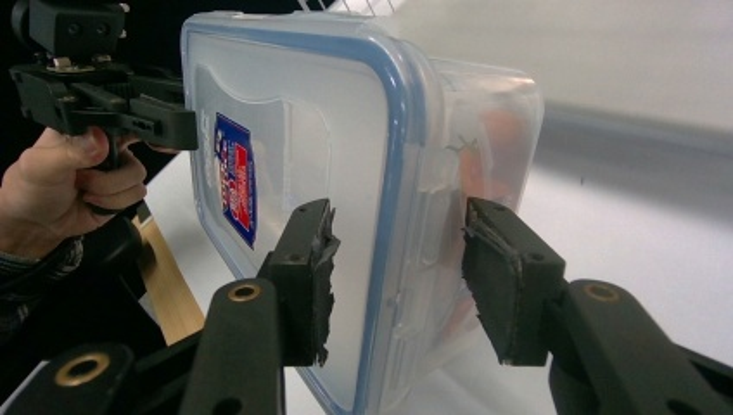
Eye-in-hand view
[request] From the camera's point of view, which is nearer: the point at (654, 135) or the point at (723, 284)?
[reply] The point at (723, 284).
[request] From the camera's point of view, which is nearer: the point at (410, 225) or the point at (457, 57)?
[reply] The point at (410, 225).
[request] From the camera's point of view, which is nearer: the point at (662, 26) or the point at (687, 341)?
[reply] The point at (687, 341).
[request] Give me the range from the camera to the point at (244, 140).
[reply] 0.183 metres.
